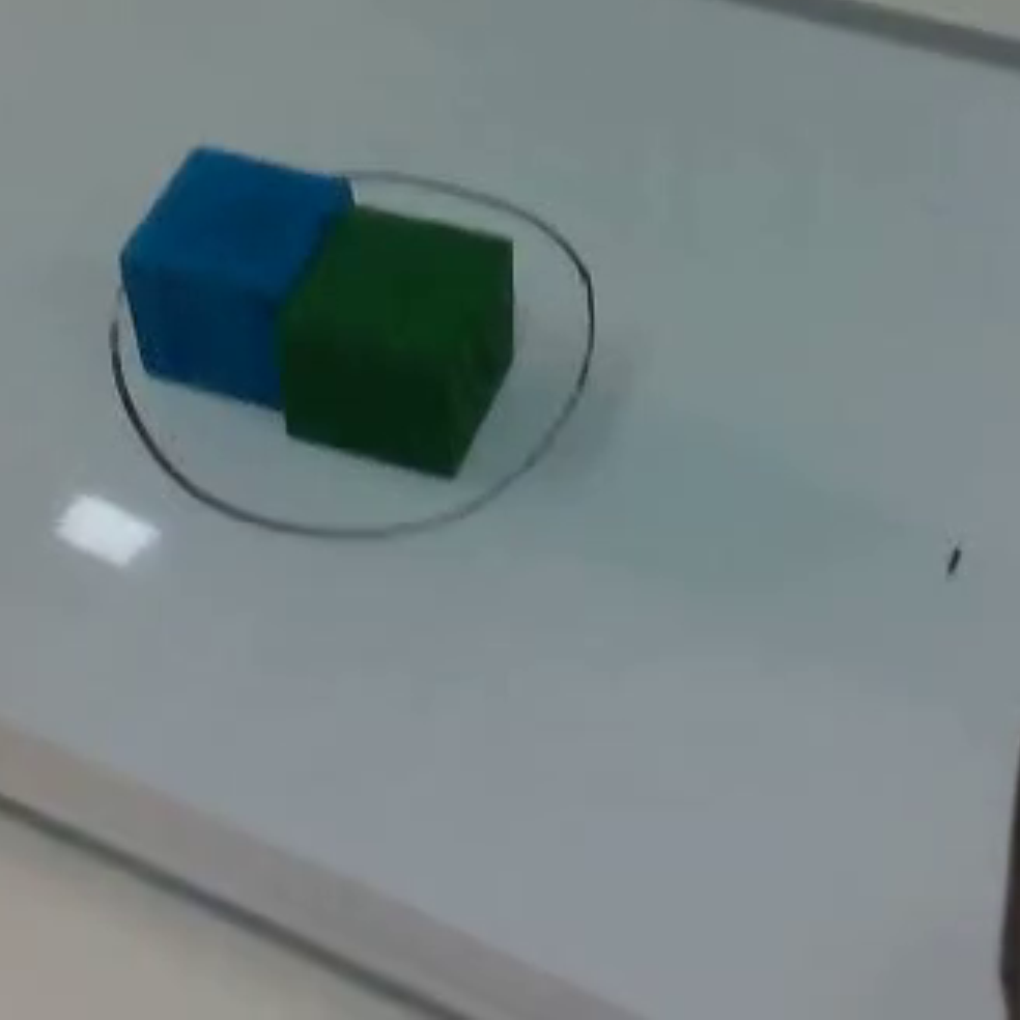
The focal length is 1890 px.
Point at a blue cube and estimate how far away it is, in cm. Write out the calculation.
Position in the image: (219, 256)
Edge pixels: (181, 382), (260, 162)
Apparent size = √((260 − 181)² + (382 − 162)²) = 234 px
Real size ≈ 6.5 cm
Distance from the camera = focal length × real size / apparent size = 1890 × 6.5 / 234 = 52.5 cm
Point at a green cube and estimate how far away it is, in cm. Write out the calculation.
Position in the image: (396, 318)
Edge pixels: (366, 454), (424, 221)
Apparent size = √((424 − 366)² + (454 − 221)²) = 240 px
Real size ≈ 6.4 cm
Distance from the camera = focal length × real size / apparent size = 1890 × 6.4 / 240 = 50.4 cm
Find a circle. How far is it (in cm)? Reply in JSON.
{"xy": [225, 452], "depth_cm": 51.8}
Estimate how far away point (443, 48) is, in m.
0.65
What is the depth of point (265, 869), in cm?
42.8
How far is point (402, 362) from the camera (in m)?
0.48
